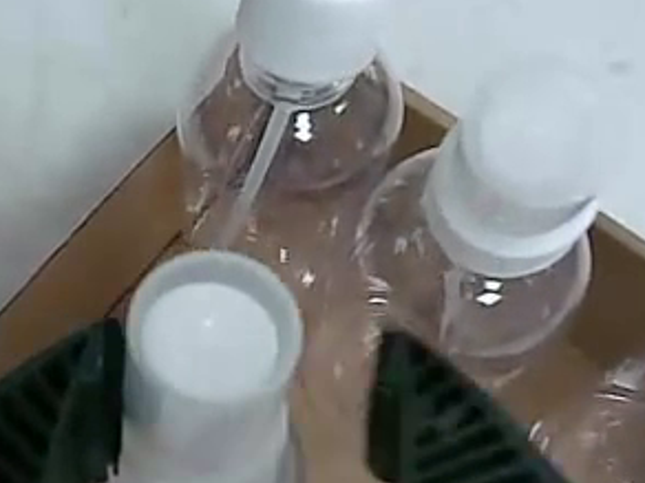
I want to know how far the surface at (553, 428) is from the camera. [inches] 9.9 in.
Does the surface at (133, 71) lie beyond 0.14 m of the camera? Yes.
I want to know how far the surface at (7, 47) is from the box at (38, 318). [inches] 4.1 in.
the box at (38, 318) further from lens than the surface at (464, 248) Yes.
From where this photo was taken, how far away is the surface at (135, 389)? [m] 0.128 m.
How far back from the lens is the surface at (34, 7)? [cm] 29.3 cm.
